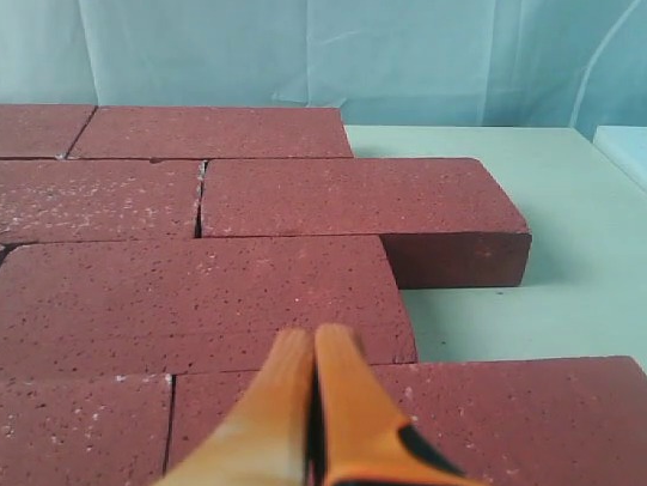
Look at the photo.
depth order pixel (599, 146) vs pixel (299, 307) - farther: Pixel (599, 146)
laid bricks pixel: (179, 293)
